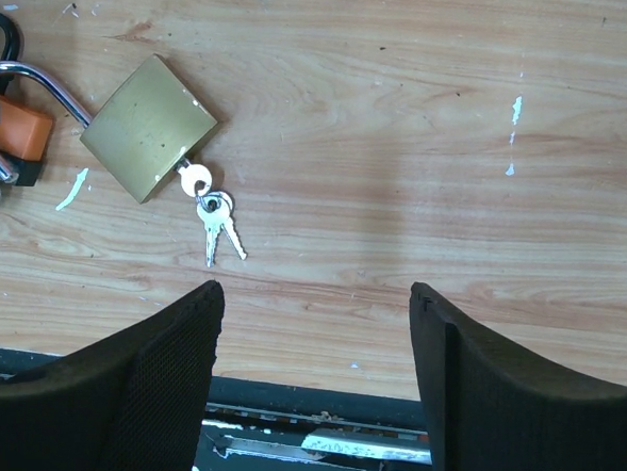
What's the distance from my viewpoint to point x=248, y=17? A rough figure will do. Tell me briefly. Point x=248, y=17 lies at roughly 25cm from the camera.
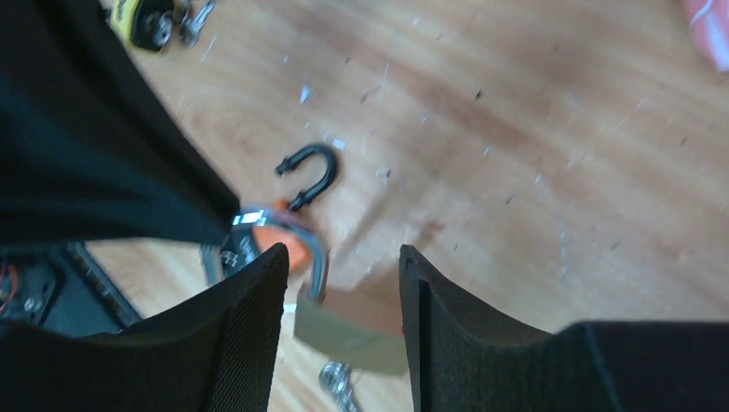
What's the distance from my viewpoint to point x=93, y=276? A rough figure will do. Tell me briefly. Point x=93, y=276 lies at roughly 36cm from the camera.
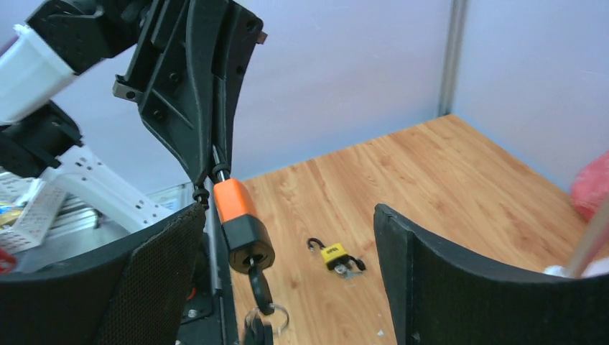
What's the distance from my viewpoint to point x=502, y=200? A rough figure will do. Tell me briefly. Point x=502, y=200 lies at roughly 65cm from the camera.
